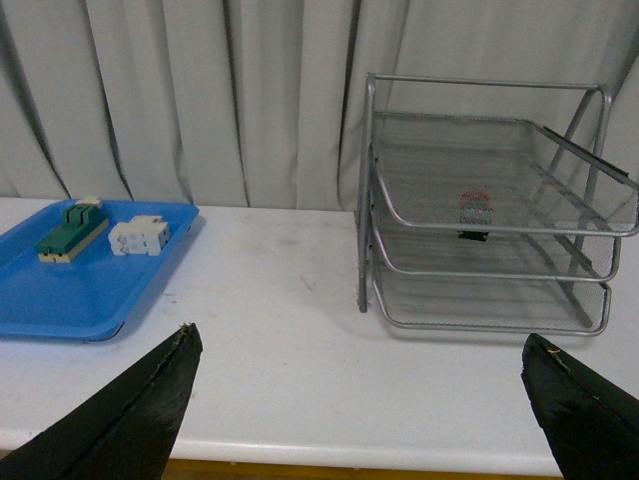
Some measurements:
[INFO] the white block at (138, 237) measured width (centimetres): 8.6
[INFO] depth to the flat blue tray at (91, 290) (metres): 0.525
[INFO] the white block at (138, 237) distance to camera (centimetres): 58.4
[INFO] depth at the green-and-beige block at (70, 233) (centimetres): 59.1
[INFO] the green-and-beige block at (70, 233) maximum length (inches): 4.6
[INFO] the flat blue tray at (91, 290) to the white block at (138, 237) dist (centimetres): 9.9
